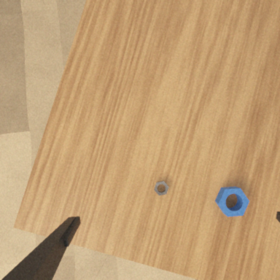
- For the log: distance between the point at column 131, row 244 and the nut at column 163, row 192?
- approx 6.1 cm
- How far is the point at column 256, row 213 from the point at column 0, row 209?
- My estimate is 25.6 cm.
- what is distance of the nut at column 163, row 192 to the camera
- About 21.7 cm.
